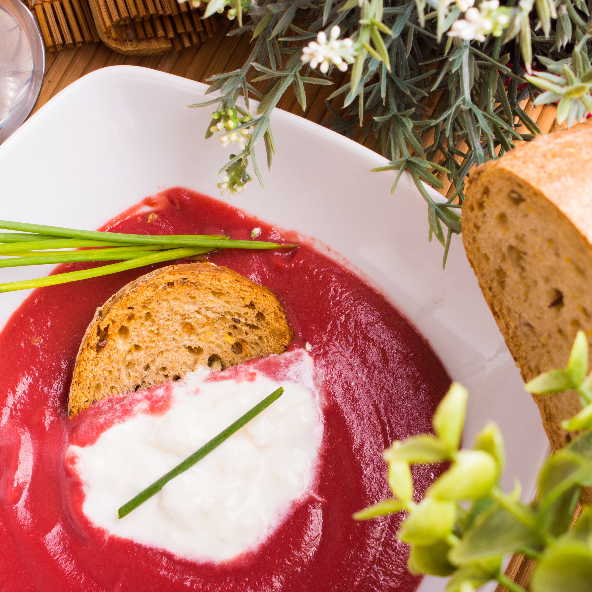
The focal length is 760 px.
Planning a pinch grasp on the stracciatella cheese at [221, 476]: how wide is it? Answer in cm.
5.2 cm.
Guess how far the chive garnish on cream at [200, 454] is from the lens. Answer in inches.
8.3 in.
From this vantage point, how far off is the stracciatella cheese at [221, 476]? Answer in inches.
8.5 in.
